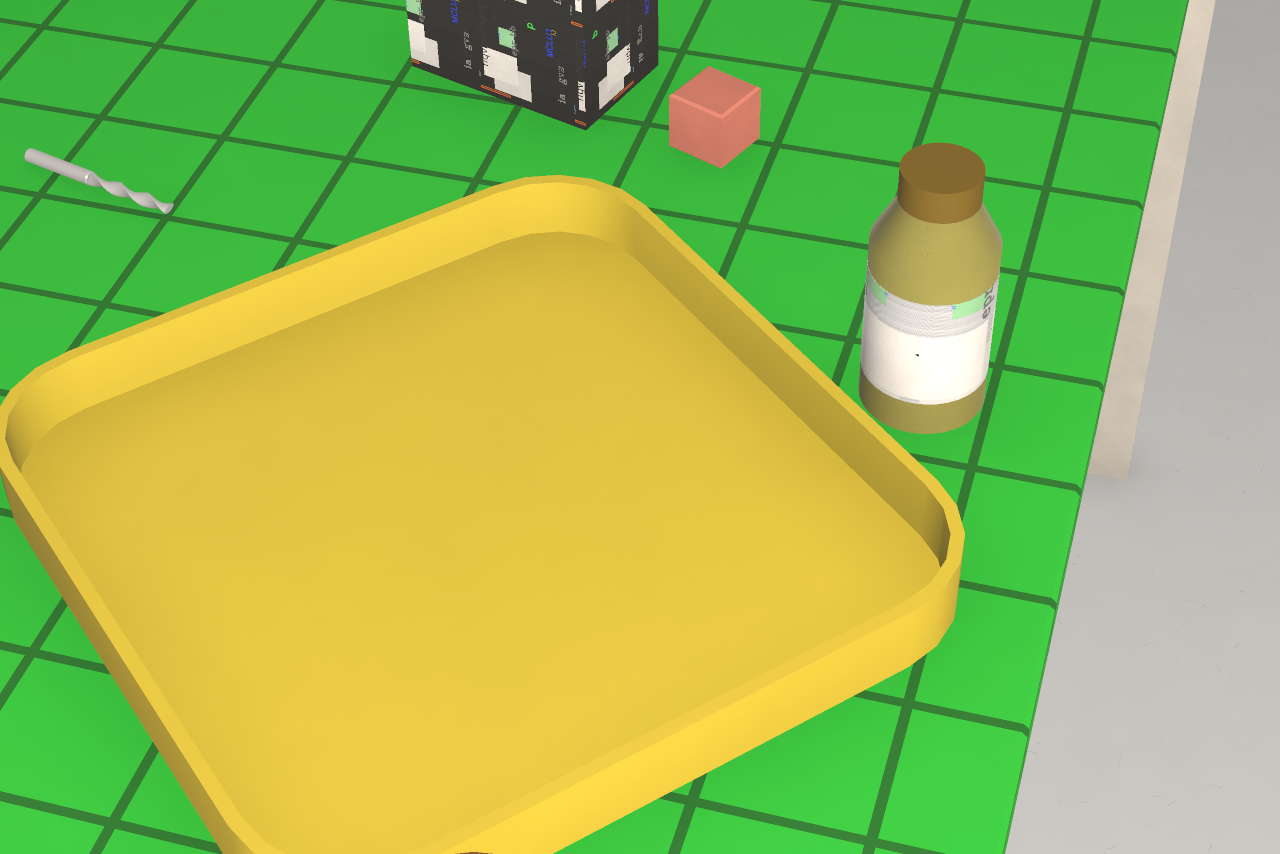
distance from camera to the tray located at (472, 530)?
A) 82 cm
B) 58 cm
A)
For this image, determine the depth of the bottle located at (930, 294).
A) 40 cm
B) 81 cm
B)
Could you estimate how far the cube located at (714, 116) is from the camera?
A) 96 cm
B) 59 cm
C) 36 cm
A)
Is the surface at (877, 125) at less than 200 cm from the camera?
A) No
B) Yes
B)
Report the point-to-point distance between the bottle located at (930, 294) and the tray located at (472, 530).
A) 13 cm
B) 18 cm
B)
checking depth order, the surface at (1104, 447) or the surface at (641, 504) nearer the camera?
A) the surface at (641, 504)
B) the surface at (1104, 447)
A)
